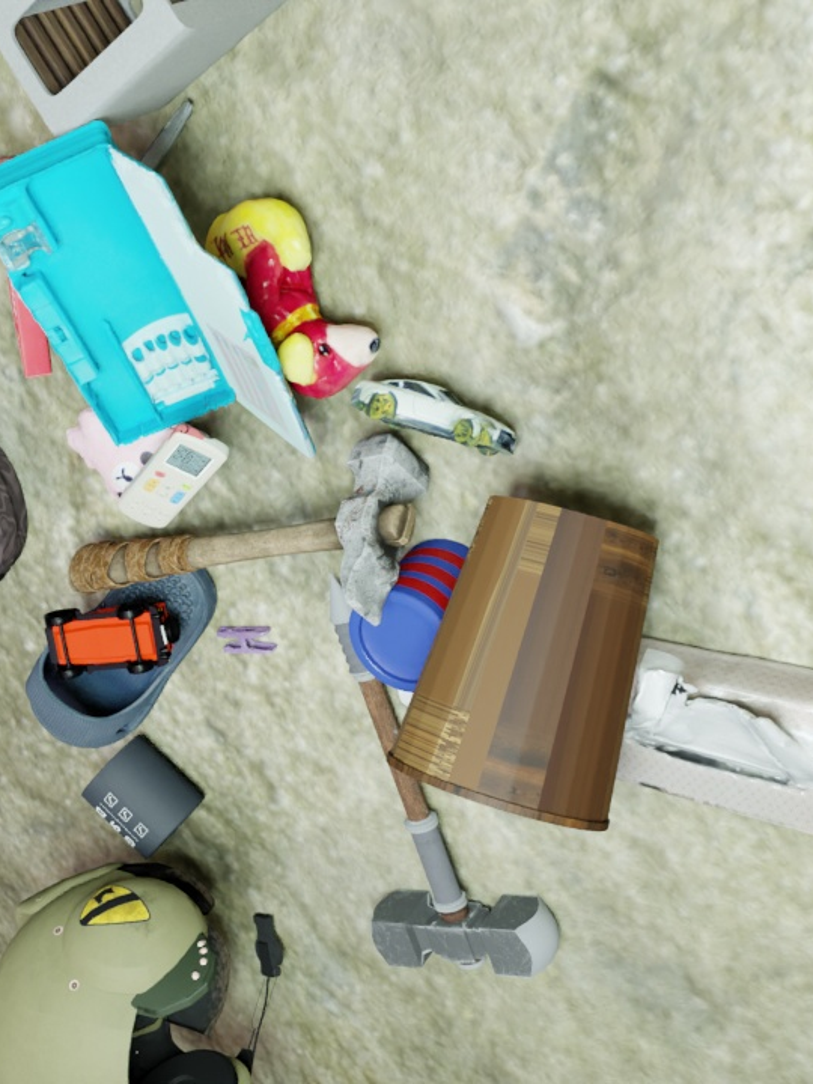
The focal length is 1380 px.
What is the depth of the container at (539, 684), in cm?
80.8
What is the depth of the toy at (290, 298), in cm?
87.0
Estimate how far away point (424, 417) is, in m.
0.834
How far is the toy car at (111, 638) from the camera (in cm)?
103.1
